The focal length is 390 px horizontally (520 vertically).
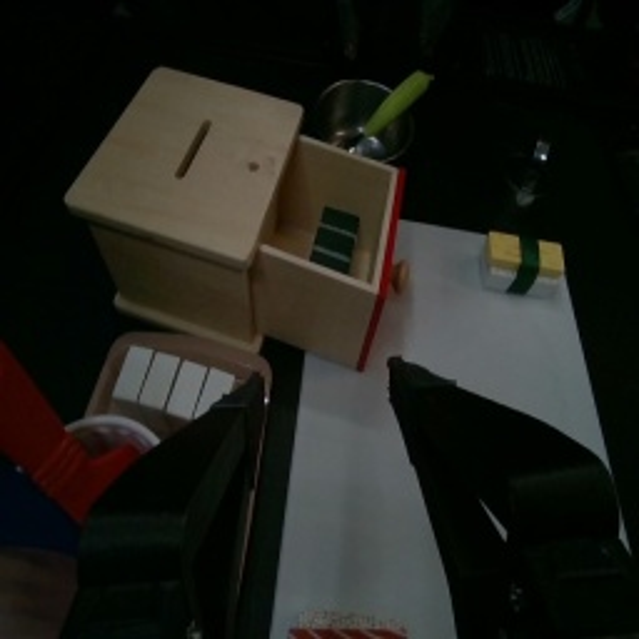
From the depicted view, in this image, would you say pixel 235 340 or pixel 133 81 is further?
pixel 133 81

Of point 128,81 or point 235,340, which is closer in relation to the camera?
point 235,340

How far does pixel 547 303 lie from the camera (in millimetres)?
434

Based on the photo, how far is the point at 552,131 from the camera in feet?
1.834

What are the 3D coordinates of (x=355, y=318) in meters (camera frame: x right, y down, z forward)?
(0.029, -0.003, 0.329)

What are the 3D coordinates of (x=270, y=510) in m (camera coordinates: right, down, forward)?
(-0.042, 0.119, 0.329)

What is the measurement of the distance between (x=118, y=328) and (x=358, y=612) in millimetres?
300

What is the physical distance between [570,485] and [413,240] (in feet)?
1.324

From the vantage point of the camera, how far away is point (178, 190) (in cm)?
31.3

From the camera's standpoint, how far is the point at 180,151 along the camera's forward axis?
33.3 centimetres

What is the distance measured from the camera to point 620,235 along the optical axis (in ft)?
1.585

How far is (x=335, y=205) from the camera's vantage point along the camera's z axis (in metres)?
0.418

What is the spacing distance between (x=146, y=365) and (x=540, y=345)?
1.266 feet

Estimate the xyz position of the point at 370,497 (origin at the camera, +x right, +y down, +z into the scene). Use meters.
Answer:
(0.043, 0.114, 0.339)

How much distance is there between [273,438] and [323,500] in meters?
0.061

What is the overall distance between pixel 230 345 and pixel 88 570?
0.306m

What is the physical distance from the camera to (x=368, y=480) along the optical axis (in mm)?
345

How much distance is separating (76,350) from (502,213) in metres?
0.496

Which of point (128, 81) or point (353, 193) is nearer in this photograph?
point (353, 193)

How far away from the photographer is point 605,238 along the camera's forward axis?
48.1 cm

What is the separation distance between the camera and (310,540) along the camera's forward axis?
32.2cm
